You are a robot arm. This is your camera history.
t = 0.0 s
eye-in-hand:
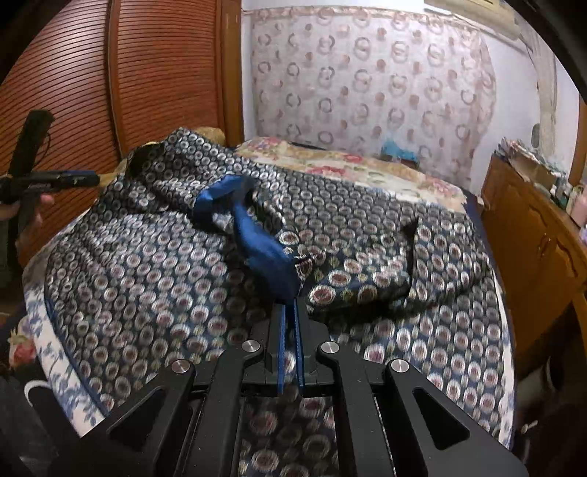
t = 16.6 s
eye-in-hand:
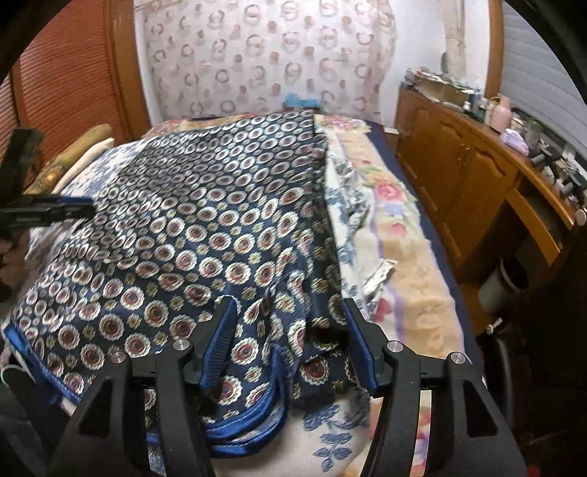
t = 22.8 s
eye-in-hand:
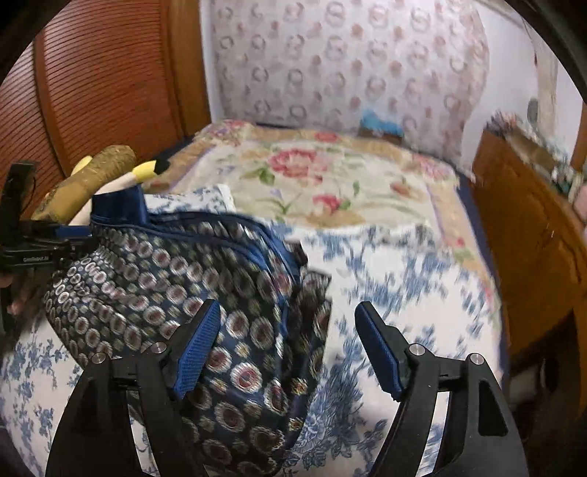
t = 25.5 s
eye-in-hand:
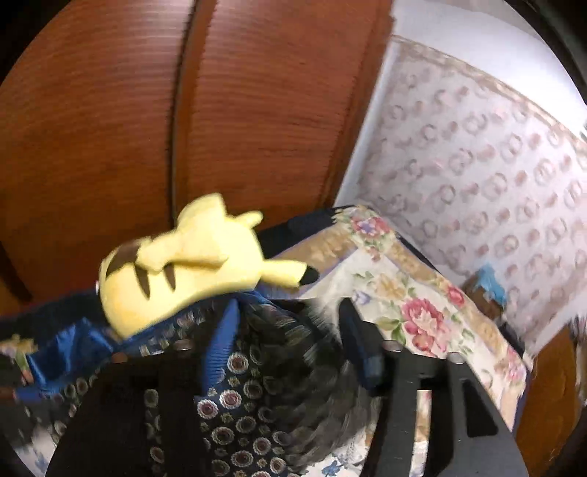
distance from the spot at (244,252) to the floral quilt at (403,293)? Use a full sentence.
The spot at (244,252) and the floral quilt at (403,293) are 2.2 ft apart.
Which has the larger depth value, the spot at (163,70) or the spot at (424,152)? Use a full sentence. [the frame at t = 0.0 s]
Of the spot at (163,70) and the spot at (424,152), the one farther from the camera is the spot at (424,152).
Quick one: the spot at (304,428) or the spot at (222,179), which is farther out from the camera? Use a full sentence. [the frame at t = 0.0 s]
Looking at the spot at (222,179) and the spot at (304,428), the one further back is the spot at (222,179).
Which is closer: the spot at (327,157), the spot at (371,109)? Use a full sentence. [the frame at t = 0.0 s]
In the comparison between the spot at (327,157) and the spot at (371,109), the closer to the camera is the spot at (327,157).
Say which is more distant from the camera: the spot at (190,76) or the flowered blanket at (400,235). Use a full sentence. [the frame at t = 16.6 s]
Of the spot at (190,76) and the flowered blanket at (400,235), the one farther from the camera is the spot at (190,76).
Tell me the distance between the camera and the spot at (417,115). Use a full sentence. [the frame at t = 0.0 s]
The spot at (417,115) has a depth from the camera of 4.8 ft.
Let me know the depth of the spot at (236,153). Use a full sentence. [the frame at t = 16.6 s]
Looking through the camera, the spot at (236,153) is about 0.7 ft away.
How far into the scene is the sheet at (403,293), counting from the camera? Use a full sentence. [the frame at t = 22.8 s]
The estimated depth of the sheet at (403,293) from the camera is 0.6 ft.
